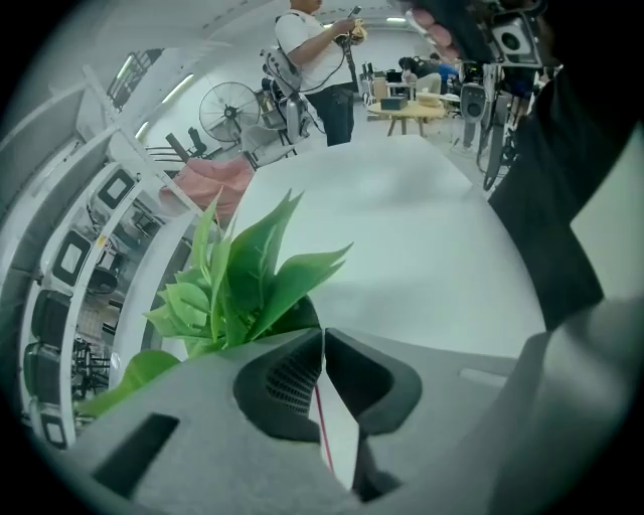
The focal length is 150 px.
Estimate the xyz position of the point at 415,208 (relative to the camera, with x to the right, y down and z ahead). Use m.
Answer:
(0.173, -0.084, 0.248)

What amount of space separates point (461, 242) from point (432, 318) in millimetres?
135

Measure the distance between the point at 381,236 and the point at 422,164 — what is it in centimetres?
25.9

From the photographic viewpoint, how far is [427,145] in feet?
1.136

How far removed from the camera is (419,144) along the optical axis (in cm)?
35.7

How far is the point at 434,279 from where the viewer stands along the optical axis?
0.599 feet

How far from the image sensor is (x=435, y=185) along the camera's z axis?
0.263 m

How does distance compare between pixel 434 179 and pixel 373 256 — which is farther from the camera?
pixel 434 179

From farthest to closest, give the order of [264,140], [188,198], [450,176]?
[264,140] > [188,198] > [450,176]

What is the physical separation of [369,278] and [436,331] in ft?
0.374

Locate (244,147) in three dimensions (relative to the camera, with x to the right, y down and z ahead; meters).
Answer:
(-0.853, -1.174, 1.351)

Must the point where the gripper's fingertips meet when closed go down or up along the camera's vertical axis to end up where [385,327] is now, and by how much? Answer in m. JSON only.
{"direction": "down", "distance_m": 0.039}

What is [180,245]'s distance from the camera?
1327 mm

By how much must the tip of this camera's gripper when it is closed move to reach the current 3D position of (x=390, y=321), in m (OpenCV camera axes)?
(0.080, 0.032, 0.063)

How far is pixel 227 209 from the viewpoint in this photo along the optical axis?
4.194ft

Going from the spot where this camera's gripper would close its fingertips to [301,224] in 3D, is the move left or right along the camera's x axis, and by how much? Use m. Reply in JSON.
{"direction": "left", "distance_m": 0.049}

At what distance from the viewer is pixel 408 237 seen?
22.4cm

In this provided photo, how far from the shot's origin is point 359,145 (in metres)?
0.421

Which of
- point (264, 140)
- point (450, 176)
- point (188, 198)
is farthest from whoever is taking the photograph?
point (264, 140)

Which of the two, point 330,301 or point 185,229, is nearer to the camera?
point 330,301

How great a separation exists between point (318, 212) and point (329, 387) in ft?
0.958

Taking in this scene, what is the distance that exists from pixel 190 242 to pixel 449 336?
6.757 ft

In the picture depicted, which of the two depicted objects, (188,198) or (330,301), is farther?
(188,198)

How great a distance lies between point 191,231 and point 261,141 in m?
1.286

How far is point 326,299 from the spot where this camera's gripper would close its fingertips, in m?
0.100

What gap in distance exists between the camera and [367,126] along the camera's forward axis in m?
2.398

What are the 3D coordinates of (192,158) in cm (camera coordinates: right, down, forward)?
(-144.5, -107.4, 121.4)
